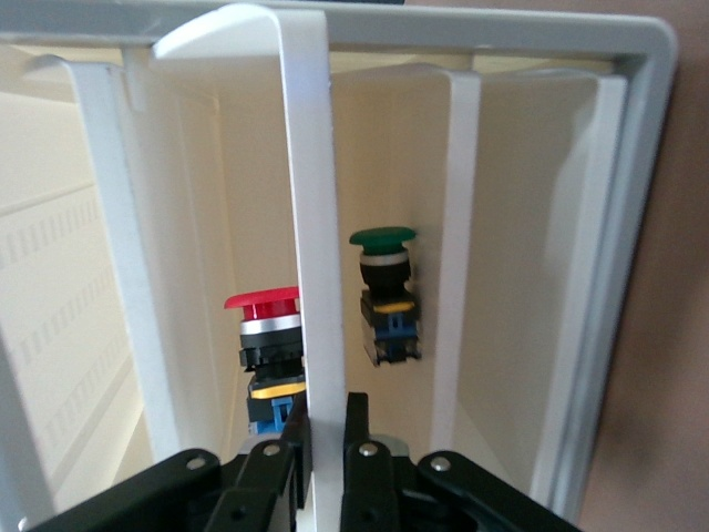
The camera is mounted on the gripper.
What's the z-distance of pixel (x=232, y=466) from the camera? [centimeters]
About 11.7 centimeters.
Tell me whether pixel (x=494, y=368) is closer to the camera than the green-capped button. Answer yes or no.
No.
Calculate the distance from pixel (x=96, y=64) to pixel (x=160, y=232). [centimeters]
About 6.6 centimeters.
